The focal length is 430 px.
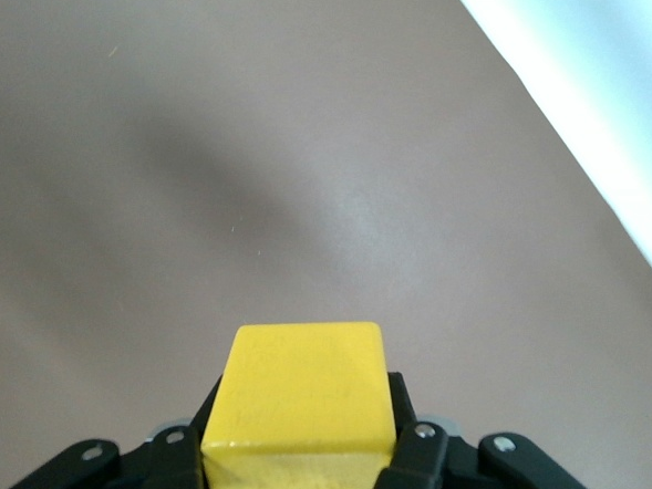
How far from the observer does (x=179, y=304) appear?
478 millimetres

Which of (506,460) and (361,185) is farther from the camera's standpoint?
(361,185)

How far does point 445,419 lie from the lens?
1.681 ft

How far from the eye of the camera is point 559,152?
0.479m

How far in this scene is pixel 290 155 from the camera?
465 mm

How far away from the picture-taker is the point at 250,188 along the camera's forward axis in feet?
1.533

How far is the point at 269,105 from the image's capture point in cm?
45.6

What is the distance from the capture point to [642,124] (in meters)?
0.466

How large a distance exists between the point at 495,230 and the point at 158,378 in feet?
1.373

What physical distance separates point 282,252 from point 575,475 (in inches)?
18.37

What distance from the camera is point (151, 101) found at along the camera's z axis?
448 millimetres

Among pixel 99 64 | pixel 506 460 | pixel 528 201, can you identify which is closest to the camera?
pixel 506 460

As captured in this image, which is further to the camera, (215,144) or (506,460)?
(215,144)

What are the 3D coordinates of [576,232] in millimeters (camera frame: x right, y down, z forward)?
(295, -14, 493)

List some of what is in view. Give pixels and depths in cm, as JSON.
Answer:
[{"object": "yellow cube", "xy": [297, 401], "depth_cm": 12.7}]

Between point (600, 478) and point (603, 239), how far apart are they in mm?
310

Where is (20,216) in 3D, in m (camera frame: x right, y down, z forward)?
(-0.320, -0.030, 0.454)

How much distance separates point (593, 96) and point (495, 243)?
0.649 ft
